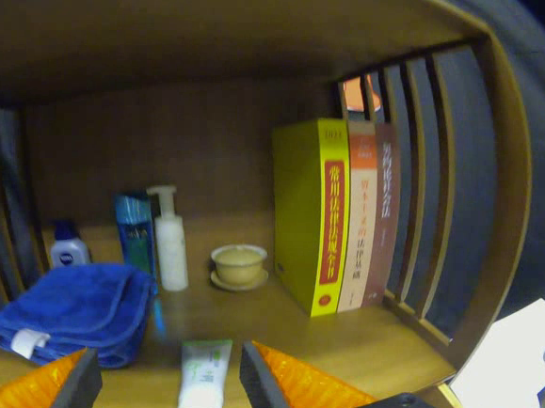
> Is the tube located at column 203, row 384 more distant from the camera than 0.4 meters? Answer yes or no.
No
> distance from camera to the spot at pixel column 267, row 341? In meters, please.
0.334
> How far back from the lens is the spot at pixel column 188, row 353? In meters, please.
0.268
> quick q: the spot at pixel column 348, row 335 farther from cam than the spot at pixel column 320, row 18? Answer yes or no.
Yes
